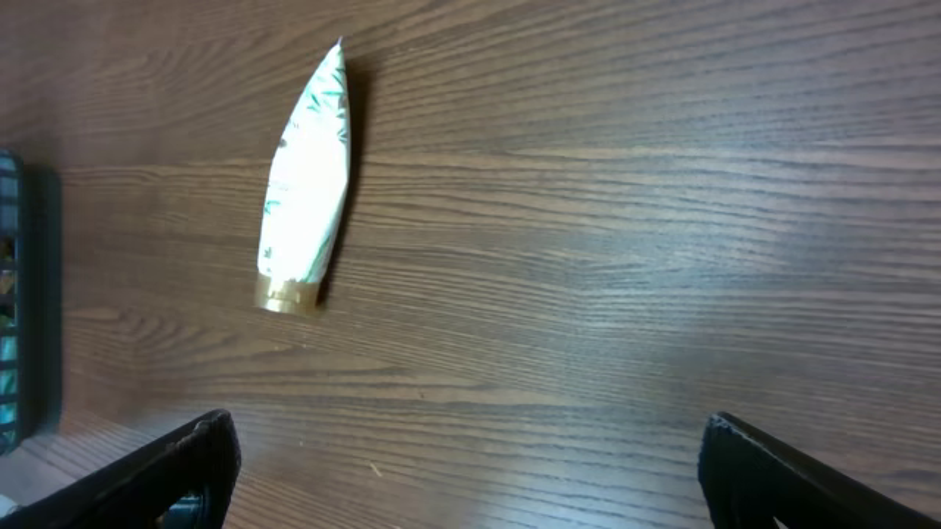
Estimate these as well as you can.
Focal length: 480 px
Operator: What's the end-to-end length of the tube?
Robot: About 203 millimeters.
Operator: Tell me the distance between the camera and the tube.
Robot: Roughly 363 millimeters.
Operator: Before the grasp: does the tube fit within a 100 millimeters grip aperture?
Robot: Yes.
